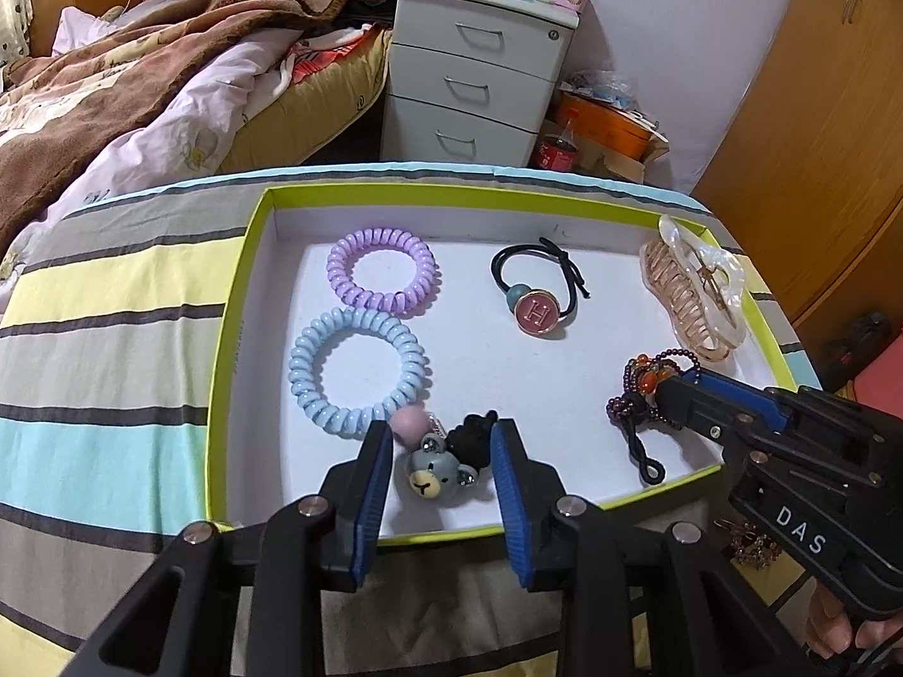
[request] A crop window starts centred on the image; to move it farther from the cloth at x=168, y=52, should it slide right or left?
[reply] right
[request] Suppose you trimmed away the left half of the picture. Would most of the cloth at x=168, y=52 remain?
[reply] no
